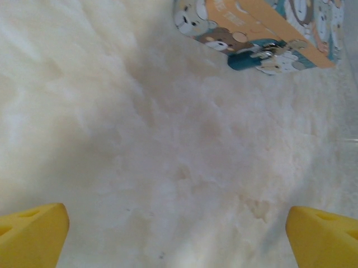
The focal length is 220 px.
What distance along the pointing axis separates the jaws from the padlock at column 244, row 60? The gripper's remaining advance to be level with the padlock at column 244, row 60 is 15.6 centimeters.
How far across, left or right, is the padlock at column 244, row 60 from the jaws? The horizontal offset in the image from the tool tip to the padlock at column 244, row 60 is 6.5 centimeters right.
